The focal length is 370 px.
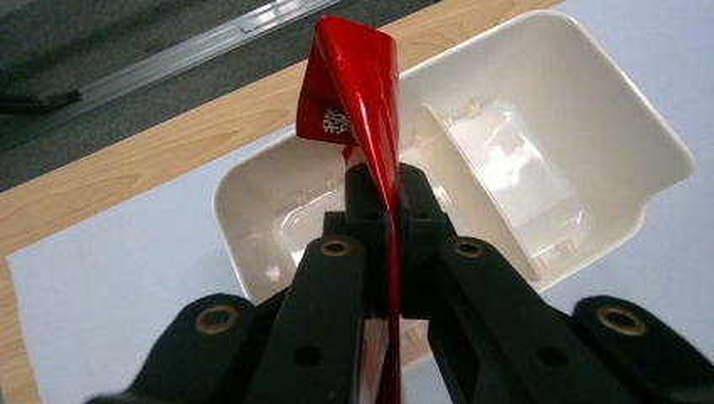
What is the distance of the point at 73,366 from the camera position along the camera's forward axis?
0.26 m

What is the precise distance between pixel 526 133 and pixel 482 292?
10.14 inches

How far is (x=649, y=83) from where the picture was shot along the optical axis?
0.30 meters

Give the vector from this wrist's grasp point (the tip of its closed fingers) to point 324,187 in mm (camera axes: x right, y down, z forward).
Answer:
(-30, -6, 171)

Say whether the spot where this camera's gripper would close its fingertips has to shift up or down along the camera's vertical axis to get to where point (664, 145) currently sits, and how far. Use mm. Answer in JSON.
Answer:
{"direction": "up", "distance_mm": 26}

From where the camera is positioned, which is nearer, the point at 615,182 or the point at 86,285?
the point at 615,182

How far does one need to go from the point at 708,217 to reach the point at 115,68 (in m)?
1.35

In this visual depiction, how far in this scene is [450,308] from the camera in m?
0.07

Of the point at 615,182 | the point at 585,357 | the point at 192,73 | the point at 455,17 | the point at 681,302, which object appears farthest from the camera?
the point at 192,73

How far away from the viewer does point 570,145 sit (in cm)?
25.5

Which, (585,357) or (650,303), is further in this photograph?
(650,303)

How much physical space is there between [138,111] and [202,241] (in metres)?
0.97

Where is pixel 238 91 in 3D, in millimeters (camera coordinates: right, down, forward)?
(-109, -101, 333)

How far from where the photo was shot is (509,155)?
0.28m

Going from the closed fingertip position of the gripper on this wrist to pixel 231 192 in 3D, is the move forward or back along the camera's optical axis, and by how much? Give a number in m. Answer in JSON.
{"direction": "forward", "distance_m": 0.098}

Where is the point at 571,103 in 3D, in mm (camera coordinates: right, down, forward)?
(141, -65, 239)

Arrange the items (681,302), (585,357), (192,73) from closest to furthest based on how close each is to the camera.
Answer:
(585,357) → (681,302) → (192,73)

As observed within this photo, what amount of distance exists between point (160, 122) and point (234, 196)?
1.00m

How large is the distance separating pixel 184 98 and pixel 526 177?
1.05m

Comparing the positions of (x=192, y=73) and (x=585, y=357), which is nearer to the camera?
(x=585, y=357)

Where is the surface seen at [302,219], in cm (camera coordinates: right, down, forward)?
(-4.2, 1.3, 28.0)

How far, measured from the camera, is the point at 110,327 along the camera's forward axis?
269mm

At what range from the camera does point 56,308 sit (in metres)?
0.27

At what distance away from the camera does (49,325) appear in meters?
0.27

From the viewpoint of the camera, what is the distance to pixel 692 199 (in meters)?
0.28

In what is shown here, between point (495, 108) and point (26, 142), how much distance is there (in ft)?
4.29

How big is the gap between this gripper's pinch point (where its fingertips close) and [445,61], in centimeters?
13.9
